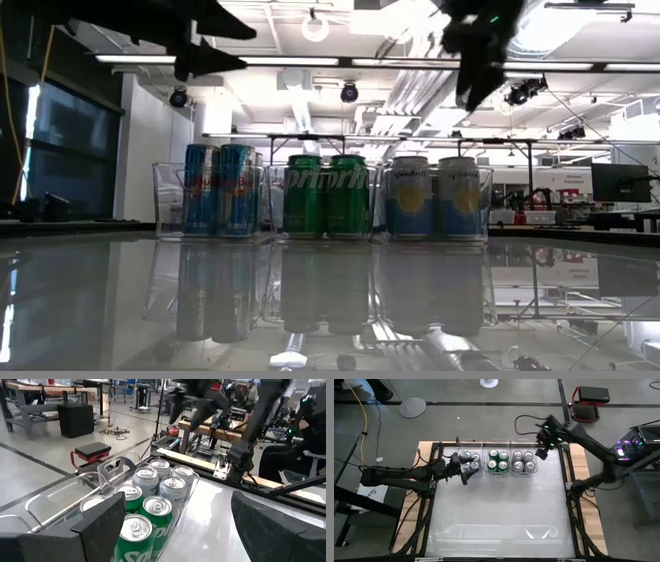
Question: Does the green cans seen at (145, 516) lie on the left-hand or right-hand side of the gripper?
Answer: left

Question: Looking at the wrist camera feed, what's the up/down separation between the green cans seen at (145, 516) and the gripper's pointing line (centimetres)? Leave out the unit. Use signs: + is down.
Answer: 11.6

Question: What is the remaining forward travel for the fingers to reach the green cans seen at (145, 516) (centimetres)? Leave out the unit.
Answer: 14.7

